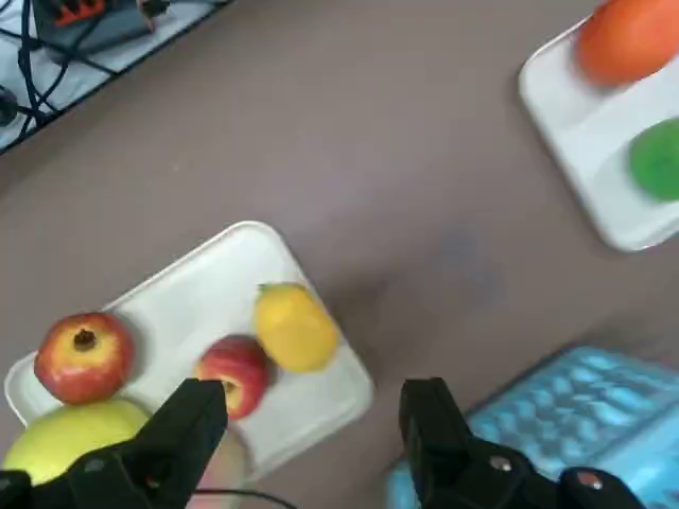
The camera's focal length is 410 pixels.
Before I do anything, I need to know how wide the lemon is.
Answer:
Best guess: 6.8 centimeters.
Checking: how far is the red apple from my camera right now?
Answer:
Roughly 34.8 centimeters from the viewpoint.
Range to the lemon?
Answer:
Close to 34.6 centimeters.
